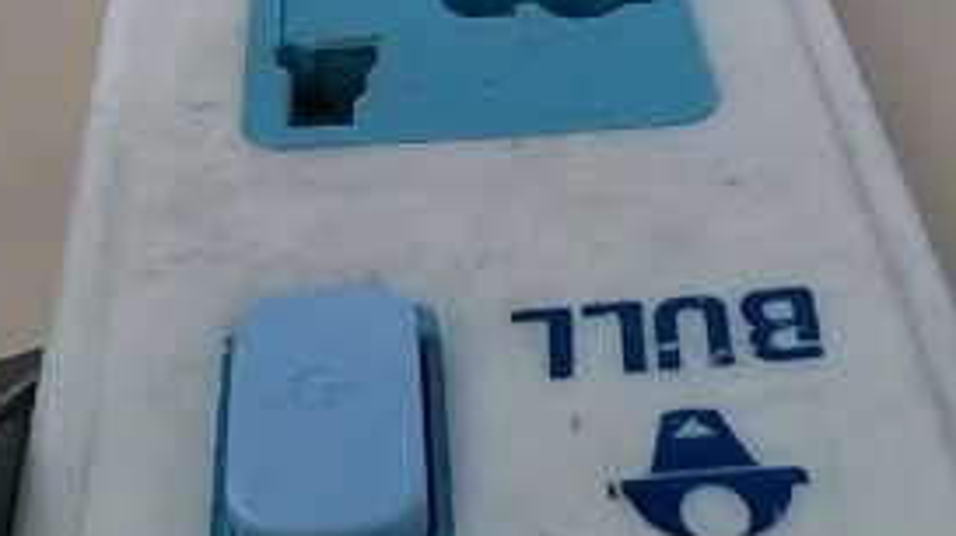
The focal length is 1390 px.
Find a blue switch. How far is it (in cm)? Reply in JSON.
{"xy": [323, 443], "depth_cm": 7.2}
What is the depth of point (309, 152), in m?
0.091
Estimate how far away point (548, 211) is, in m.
0.086
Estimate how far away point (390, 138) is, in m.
0.091
